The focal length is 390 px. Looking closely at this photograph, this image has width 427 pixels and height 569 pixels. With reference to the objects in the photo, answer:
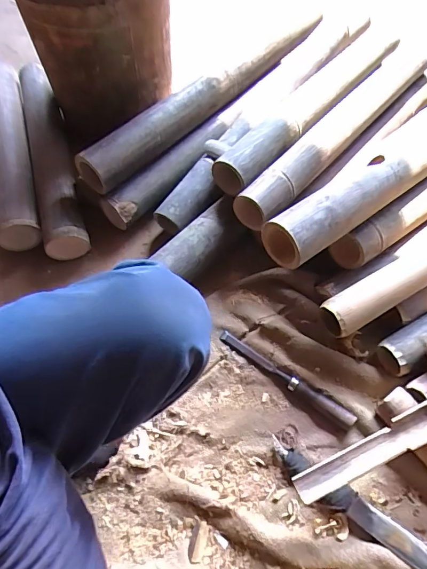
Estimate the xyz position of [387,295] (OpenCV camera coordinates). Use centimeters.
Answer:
(26.1, 1.7, 57.9)

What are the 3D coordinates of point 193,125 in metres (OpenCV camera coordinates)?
(-0.039, -0.313, 0.757)

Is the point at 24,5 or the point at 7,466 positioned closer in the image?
the point at 7,466

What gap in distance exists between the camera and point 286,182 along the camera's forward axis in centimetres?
63.6

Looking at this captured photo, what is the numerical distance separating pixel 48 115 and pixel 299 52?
0.603 m

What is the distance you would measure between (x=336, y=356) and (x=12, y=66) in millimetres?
938

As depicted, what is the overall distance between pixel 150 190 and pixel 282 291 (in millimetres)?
302

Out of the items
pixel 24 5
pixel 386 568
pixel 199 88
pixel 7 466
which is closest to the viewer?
pixel 7 466

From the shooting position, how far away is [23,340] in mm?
282

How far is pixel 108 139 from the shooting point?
0.664 m

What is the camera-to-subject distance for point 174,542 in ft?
1.702

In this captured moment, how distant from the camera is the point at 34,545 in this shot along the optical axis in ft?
0.795

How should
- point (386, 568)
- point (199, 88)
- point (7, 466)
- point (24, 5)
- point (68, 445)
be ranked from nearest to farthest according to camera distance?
point (7, 466), point (68, 445), point (386, 568), point (24, 5), point (199, 88)

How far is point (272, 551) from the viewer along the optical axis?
505 millimetres

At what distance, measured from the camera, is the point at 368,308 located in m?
0.573

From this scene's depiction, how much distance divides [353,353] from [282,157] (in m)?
0.352

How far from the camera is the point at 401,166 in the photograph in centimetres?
60.4

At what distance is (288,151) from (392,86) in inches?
12.01

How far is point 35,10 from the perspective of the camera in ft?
1.965

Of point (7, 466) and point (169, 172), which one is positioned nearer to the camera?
point (7, 466)

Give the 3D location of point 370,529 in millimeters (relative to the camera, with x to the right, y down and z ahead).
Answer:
(210, 328, 517)

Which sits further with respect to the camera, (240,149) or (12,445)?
(240,149)

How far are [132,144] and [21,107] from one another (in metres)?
0.340
